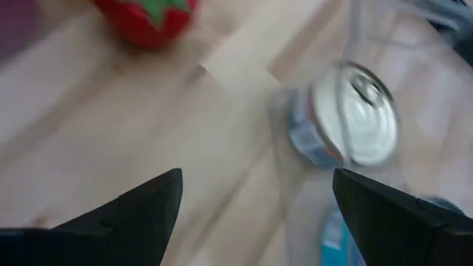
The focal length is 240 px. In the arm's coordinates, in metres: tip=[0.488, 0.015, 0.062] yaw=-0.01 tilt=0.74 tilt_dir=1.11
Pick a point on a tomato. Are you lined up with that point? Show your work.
Tomato: pixel (150, 21)
Going straight down, the gripper lands at: (215, 189)
Offset right in the picture ≈ -0.057 m
Offset up in the picture ≈ 0.092 m
Picture right, in the arm's axes = (cos(yaw), sin(yaw)) = (cos(-0.01), sin(-0.01)) = (1.000, -0.010)
Picture up, in the arm's axes = (-sin(yaw), cos(yaw)) = (0.010, 1.000)
Move = offset right × picture right + offset up × picture up = -0.057 × (1.000, -0.010) + 0.092 × (0.010, 1.000) = (-0.056, 0.093) m
Target = tip + move = (0.488, 0.015) + (-0.056, 0.093) = (0.432, 0.108) m
Length of the move = √((-0.056)² + 0.093²) = 0.109 m
Lined up (within 0.02 m)? 0.109 ≥ 0.02, so no
